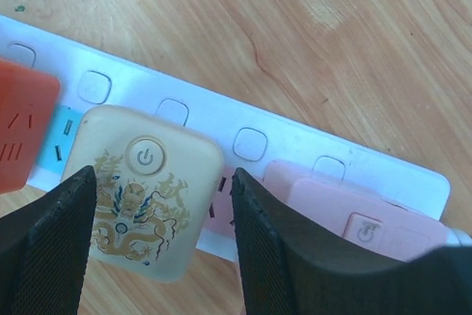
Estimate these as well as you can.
- Suppose someone nudged the long white power strip farther from the gripper. In the camera's view, would it shift left or right?
- right
- If the gripper sweeps from the far right of the camera view to the far left, does it pass the long white power strip after or before passing its current position?
- before
